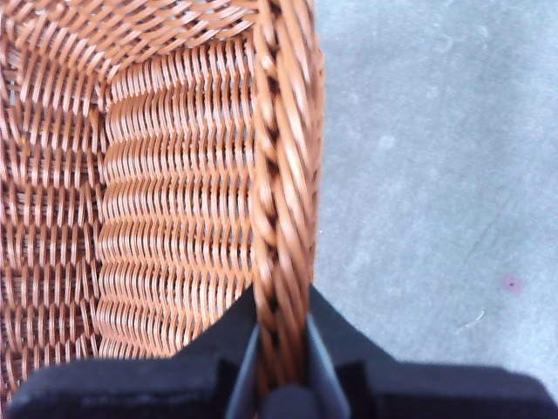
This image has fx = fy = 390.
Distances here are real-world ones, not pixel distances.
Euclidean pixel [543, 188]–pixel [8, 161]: 32 cm.
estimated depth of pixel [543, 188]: 25 cm.
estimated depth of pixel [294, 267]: 10 cm.
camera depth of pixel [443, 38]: 29 cm.
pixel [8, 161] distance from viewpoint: 22 cm.
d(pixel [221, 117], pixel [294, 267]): 12 cm.
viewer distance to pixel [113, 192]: 25 cm.
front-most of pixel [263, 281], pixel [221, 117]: Pixel [263, 281].
